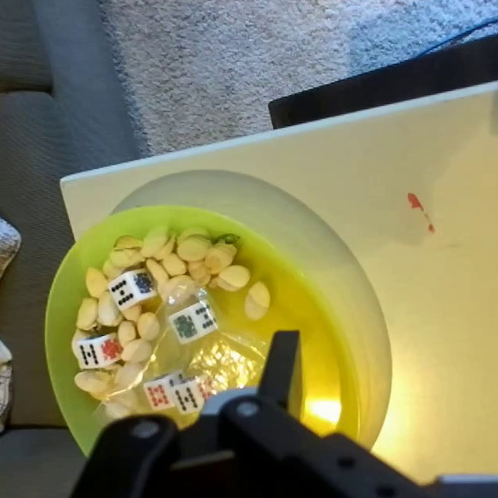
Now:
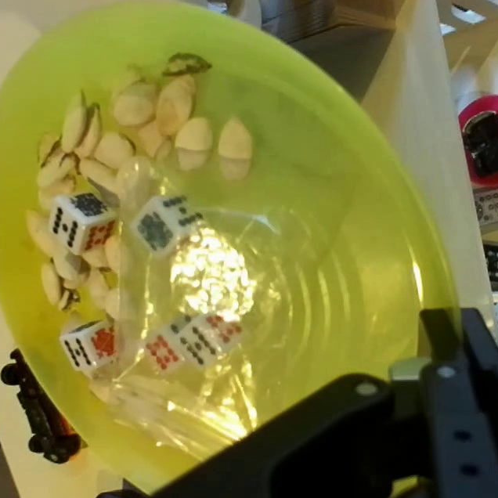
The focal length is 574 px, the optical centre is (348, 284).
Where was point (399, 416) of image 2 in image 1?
on the gripper
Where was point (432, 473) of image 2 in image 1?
on the gripper
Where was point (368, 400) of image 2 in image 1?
on the gripper
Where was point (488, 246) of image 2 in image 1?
out of view
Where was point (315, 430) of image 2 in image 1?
on the gripper
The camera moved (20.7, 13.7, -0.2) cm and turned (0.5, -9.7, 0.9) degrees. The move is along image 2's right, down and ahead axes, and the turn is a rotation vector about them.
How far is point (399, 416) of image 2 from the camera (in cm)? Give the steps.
In image 1: it moves with the camera, so can't triangulate
Depth by eye ≈ 12.3 cm
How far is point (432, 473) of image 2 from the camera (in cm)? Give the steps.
In image 1: it moves with the camera, so can't triangulate
Depth by eye ≈ 9.0 cm
